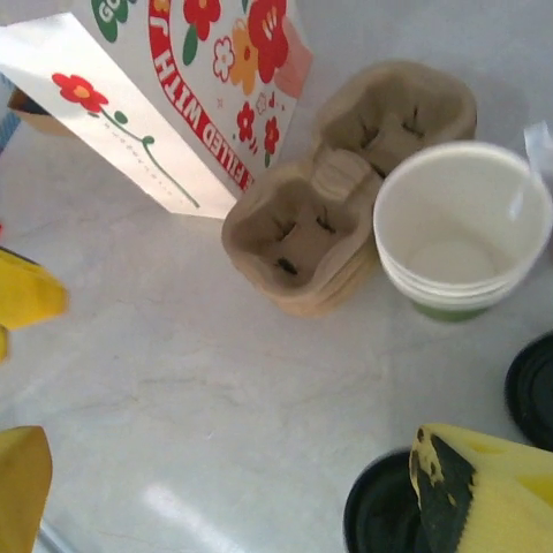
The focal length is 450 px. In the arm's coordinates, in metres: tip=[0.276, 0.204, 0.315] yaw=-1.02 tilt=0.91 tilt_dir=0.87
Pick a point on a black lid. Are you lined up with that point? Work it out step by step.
Black lid: pixel (552, 377)
Where the gripper would land if lowered vertically: (376, 457)
Gap right in the picture: about 0.123 m
Gap up in the picture: about 0.048 m
Picture right, in the arm's axes = (cos(yaw), sin(yaw)) = (cos(-1.02), sin(-1.02)) = (0.523, -0.852)
Picture up, in the arm's axes = (-sin(yaw), cos(yaw)) = (0.852, 0.523)
Move = gap right * picture right + gap up * picture up = 0.123 * (0.523, -0.852) + 0.048 * (0.852, 0.523) = (0.105, -0.080) m
Target = tip + move = (0.276, 0.204) + (0.105, -0.080) = (0.381, 0.124) m
Distance to move = sqrt(0.105^2 + (-0.080)^2) = 0.132 m
Lined up (within 0.02 m)? 0.132 >= 0.02, so no
